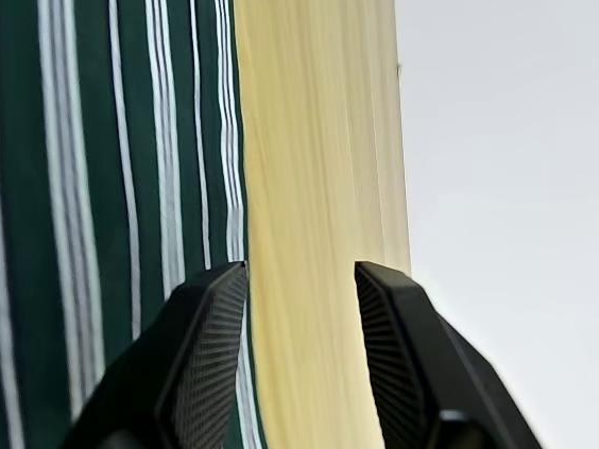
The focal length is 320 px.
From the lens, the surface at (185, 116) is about 5.5 in away.
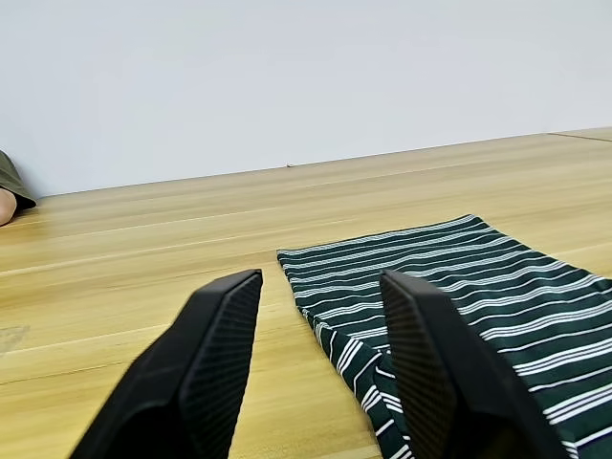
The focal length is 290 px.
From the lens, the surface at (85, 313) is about 11.8 in away.
